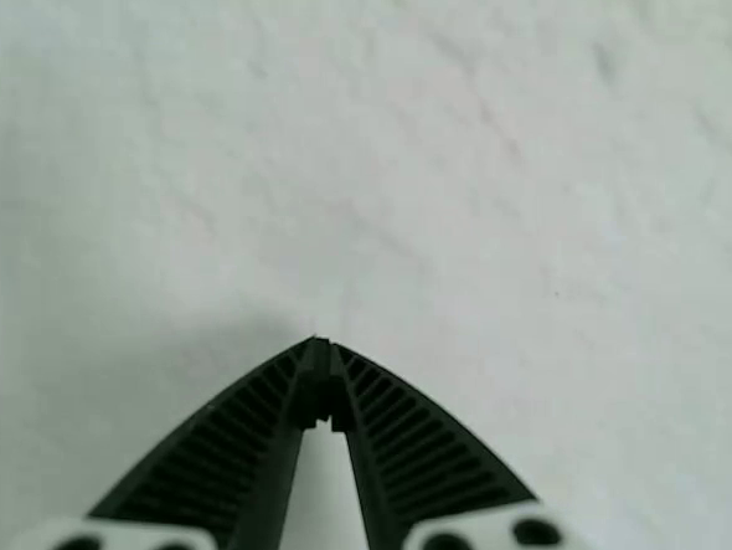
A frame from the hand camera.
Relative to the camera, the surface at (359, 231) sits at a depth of 0.141 m.
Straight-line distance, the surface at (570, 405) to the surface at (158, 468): 0.094 m.
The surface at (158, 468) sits 0.087 m from the camera.
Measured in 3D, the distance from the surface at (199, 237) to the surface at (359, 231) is 0.041 m.
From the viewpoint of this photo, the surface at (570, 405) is 0.134 m away.
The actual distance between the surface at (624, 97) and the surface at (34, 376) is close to 0.164 m.
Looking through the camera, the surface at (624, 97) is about 0.142 m away.
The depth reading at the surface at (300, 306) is 0.140 m.
